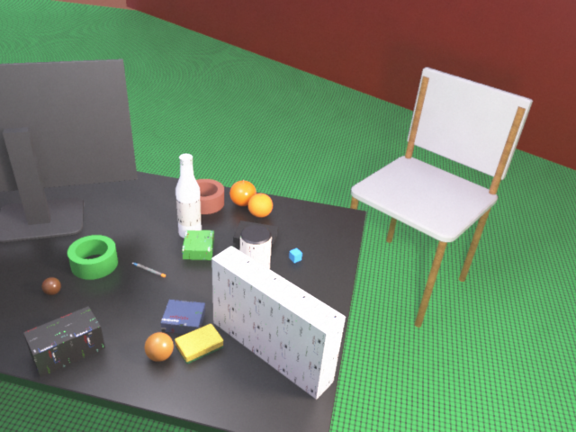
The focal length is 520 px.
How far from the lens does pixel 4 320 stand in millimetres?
1108

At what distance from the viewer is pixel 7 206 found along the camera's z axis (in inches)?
56.14

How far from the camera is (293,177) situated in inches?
116.46

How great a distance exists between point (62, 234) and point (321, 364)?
796mm

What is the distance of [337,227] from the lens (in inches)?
57.70

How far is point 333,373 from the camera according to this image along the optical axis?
1020mm

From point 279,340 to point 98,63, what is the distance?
0.76 metres

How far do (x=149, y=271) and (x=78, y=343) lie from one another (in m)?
0.28

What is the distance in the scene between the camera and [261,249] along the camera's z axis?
4.015 feet

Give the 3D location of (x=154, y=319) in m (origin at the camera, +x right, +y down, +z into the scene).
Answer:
(-0.295, 0.228, 1.143)

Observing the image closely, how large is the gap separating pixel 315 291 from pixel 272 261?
146mm

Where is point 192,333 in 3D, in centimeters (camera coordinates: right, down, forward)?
(-20.1, 24.6, 108.6)

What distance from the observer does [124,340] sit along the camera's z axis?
108.8 cm

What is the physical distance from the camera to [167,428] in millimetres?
1657

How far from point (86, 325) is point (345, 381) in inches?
42.86

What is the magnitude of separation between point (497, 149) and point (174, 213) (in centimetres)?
124.9

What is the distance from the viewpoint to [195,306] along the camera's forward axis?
1.14 meters

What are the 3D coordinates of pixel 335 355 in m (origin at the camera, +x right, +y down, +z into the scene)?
(0.088, 0.261, 0.982)
